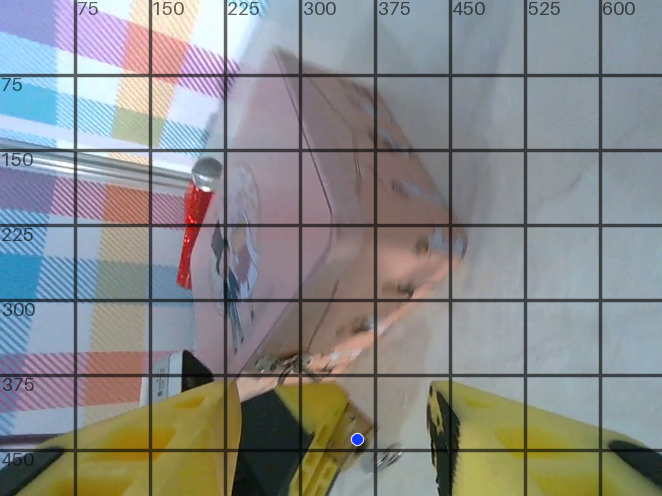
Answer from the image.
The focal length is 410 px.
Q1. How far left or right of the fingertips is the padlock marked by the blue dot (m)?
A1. 0.015m to the right

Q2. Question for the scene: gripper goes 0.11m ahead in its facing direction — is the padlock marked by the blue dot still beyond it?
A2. No

